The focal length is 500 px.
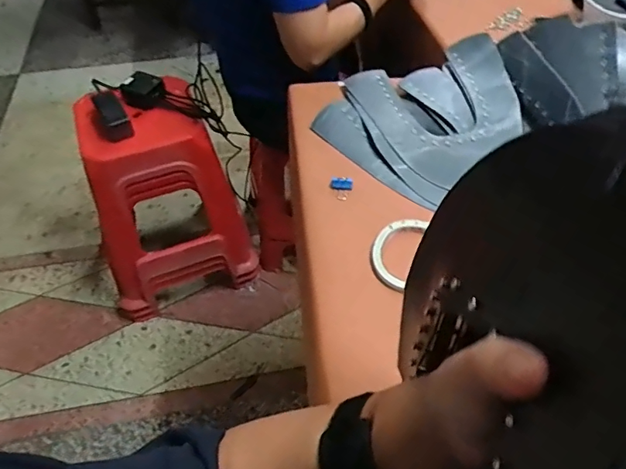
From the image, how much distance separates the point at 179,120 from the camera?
1240mm

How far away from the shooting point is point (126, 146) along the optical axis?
115.0 cm

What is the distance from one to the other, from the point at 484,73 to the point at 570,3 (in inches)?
19.13

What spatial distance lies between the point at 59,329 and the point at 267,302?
577mm

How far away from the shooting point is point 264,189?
4.977 feet

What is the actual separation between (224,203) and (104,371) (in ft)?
1.781

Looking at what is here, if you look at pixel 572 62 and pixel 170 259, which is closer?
pixel 572 62

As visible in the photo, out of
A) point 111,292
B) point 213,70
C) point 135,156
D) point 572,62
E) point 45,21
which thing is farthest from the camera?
point 45,21

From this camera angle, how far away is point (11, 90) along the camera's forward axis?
6.205 ft

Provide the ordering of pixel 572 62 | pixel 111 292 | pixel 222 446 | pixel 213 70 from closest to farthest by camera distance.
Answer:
pixel 222 446, pixel 572 62, pixel 213 70, pixel 111 292

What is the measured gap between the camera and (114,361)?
4.409 feet

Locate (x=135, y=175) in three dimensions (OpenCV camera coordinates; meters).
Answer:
(-0.405, -0.135, 1.149)

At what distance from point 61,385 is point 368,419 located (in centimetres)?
122.7

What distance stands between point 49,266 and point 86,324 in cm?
23.9

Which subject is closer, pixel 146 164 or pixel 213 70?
pixel 146 164

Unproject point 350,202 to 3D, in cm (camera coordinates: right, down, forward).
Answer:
(4.5, -3.9, 61.2)

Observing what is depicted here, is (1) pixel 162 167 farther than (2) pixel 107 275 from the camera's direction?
No

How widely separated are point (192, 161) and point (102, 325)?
559 mm

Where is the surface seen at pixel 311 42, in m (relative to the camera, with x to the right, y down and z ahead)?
(-0.003, -0.369, 0.967)

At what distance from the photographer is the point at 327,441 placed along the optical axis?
287 mm

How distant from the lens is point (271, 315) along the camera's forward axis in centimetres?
151.8

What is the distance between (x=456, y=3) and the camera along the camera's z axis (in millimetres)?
1063

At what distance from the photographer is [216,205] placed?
1305 mm
